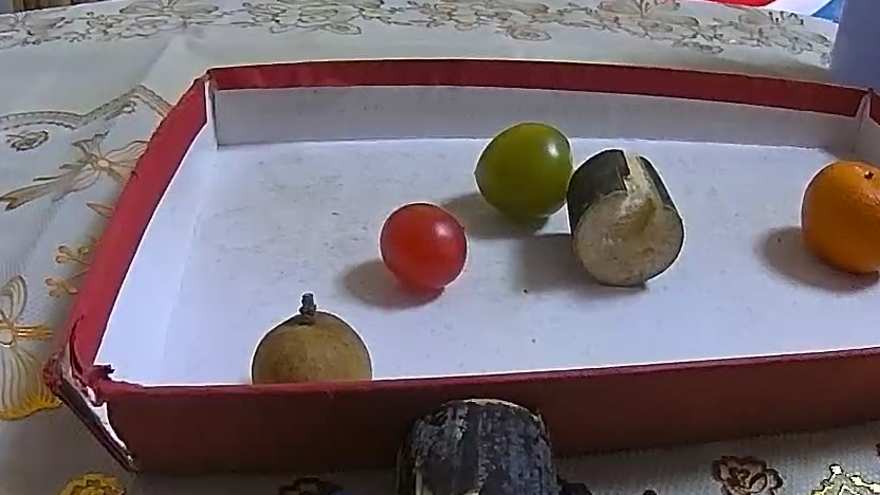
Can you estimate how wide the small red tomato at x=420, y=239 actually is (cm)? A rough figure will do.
3 cm
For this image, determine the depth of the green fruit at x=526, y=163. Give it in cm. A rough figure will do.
27 cm
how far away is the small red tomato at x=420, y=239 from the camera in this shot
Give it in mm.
235 mm
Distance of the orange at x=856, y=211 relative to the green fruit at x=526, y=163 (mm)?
119 mm
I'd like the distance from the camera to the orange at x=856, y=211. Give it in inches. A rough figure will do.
10 in
